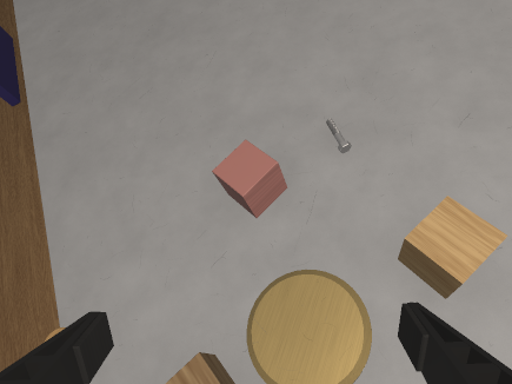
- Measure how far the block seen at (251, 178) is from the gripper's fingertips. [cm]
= 22.2
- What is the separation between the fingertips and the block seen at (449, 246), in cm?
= 19.2
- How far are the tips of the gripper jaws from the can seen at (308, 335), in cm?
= 7.4
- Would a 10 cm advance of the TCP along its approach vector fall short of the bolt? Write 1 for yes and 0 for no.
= 1
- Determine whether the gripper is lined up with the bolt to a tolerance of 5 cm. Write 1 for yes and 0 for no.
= 0
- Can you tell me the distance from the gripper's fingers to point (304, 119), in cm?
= 32.8
